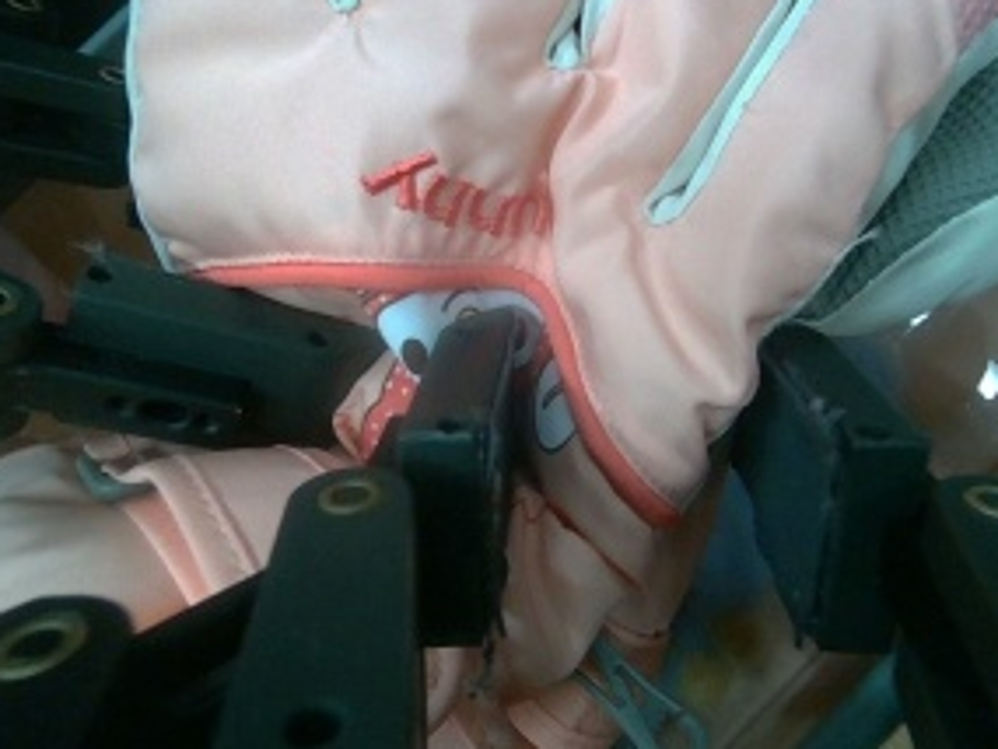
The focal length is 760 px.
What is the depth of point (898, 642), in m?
0.072
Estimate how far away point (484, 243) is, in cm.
9.8
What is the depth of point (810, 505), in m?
0.077
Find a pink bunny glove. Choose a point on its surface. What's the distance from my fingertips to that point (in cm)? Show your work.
Where the fingertips would meet: pixel (612, 386), depth ≈ 11.2 cm
Pink bunny glove: pixel (586, 117), depth ≈ 9.2 cm
Forward = object depth - fingertip depth = 9.2 - 11.2 = -2.0 cm
Right of the fingertips ≈ -0.5 cm
Down from the fingertips ≈ -3.4 cm
Straight-line distance = √(forward² + right² + down²) = √((-2.0)² + (-0.5)² + (-3.4)²) = 4.0 cm
